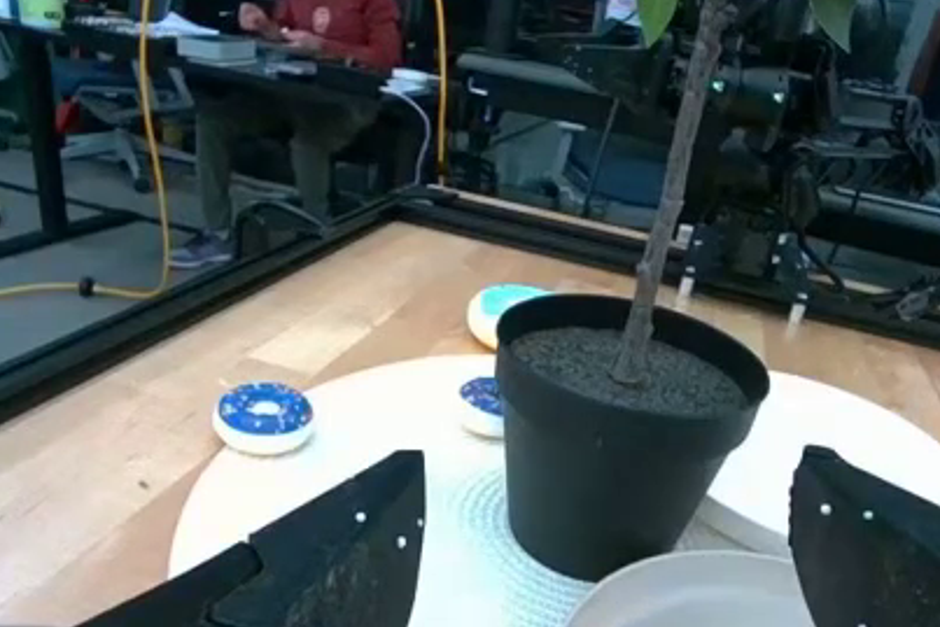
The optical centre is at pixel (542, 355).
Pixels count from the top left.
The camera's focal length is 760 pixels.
what's the x/y/z offset of the blue-iced donut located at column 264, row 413 from the fingertips in centimetres? camera axes: x right, y down, z forward

(-15.3, 1.1, 27.8)

